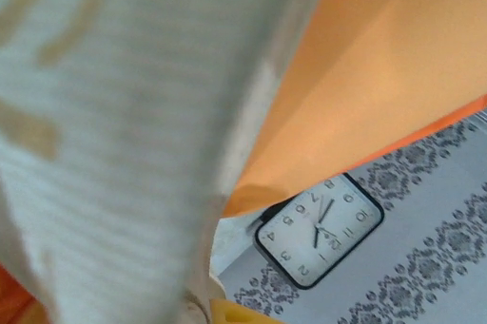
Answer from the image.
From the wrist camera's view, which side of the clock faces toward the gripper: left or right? left
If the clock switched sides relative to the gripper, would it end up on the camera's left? yes
